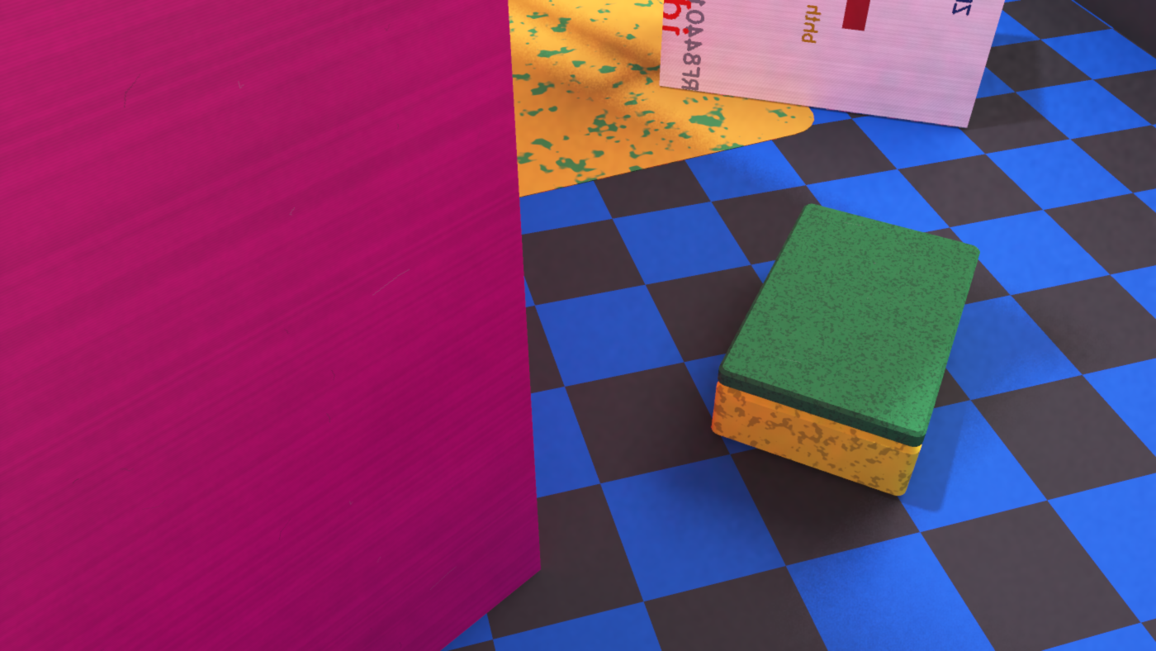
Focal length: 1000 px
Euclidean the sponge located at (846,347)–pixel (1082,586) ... 0.085 m
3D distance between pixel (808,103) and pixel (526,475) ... 0.259 m
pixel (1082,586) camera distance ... 0.257 m
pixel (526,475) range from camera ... 0.232 m
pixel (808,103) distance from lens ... 0.427 m
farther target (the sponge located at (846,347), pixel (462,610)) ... the sponge located at (846,347)
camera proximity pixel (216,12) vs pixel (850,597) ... pixel (216,12)
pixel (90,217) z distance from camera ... 0.125 m
